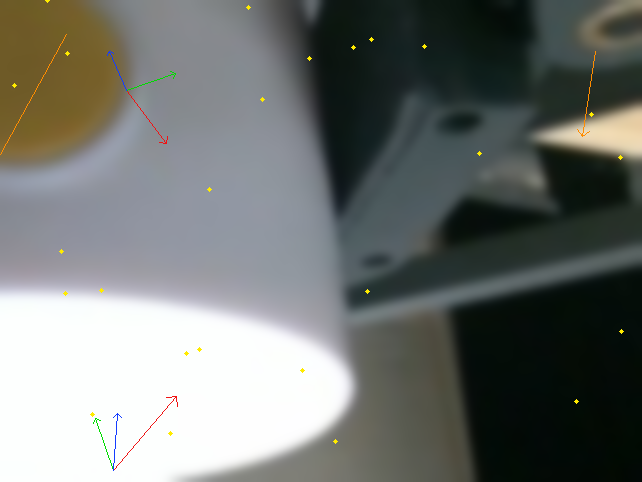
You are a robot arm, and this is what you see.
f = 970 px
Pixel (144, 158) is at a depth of 63 millimeters.
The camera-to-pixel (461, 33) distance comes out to 77 millimeters.
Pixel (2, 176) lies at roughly 58 millimeters from the camera.
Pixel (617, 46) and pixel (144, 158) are 36 millimeters apart.
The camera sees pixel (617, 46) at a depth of 77 millimeters.
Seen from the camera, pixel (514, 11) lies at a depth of 79 millimeters.
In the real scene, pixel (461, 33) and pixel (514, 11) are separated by 5 millimeters, point to point.
